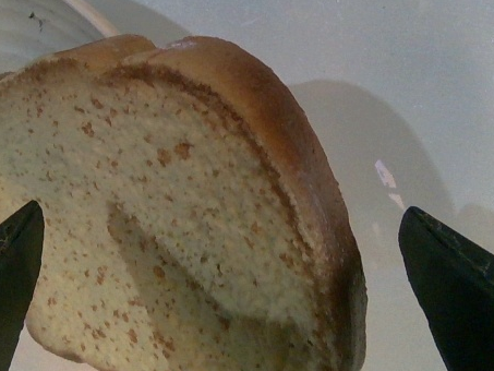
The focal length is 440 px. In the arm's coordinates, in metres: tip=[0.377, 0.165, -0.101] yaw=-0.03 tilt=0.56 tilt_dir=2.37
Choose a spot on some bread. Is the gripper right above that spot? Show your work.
Bread: at (163, 204)
Where the gripper would land: (219, 220)
Gap right in the image ≈ -0.012 m
Gap up in the image ≈ 0.004 m
Image right, in the arm's axes = (cos(yaw), sin(yaw)) = (cos(-0.03), sin(-0.03)) = (1.000, -0.030)
Image up, in the arm's axes = (-sin(yaw), cos(yaw)) = (0.030, 1.000)
Move = gap right * image right + gap up * image up = -0.012 * (1.000, -0.030) + 0.004 * (0.030, 1.000) = (-0.012, 0.004) m
Target = tip + move = (0.377, 0.165) + (-0.012, 0.004) = (0.365, 0.169) m
Length of the move = sqrt((-0.012)^2 + 0.004^2) = 0.013 m
Lined up (within 0.02 m)? 0.013 < 0.02, so yes
